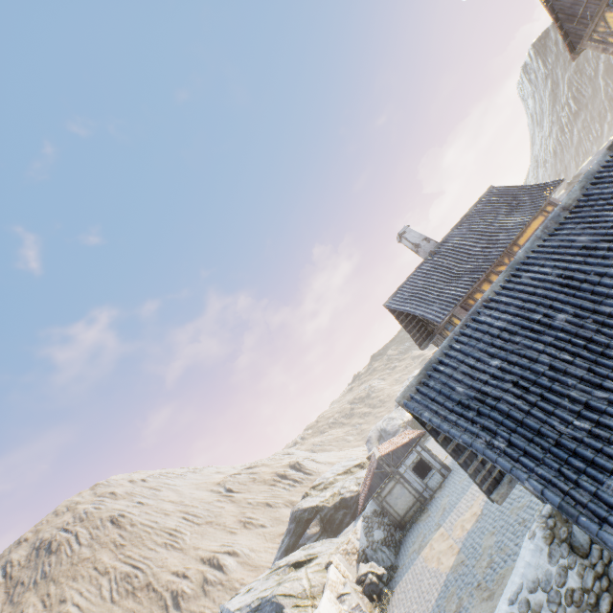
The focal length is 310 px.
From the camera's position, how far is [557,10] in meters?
13.4

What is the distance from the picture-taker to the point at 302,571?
1948 cm

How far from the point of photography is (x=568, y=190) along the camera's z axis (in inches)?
1981

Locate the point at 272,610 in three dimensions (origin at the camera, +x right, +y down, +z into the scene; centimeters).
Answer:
(-193, 1730, 1744)

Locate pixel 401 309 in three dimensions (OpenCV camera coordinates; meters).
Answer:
(5.03, 0.18, 16.19)

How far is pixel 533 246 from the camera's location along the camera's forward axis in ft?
21.7

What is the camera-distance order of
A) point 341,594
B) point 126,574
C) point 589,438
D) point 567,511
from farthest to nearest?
1. point 126,574
2. point 341,594
3. point 589,438
4. point 567,511

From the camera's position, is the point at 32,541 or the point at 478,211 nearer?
the point at 478,211

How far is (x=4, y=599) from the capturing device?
52781 mm

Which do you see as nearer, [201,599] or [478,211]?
[478,211]

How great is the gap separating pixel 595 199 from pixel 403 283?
1101 cm

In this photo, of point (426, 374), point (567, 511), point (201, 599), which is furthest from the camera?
point (201, 599)

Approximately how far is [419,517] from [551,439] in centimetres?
2302

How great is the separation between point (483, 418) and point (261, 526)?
59279 mm

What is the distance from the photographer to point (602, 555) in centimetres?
564

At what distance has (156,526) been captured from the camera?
57.3 meters

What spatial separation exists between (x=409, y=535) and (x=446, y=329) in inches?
608

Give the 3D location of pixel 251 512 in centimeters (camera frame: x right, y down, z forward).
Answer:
(-1010, 3786, 5622)

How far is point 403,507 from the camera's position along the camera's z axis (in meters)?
23.1

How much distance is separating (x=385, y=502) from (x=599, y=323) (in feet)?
77.8

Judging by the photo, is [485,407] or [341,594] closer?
[485,407]

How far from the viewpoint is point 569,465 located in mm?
3912

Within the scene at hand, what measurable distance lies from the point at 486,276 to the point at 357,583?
19.2 m
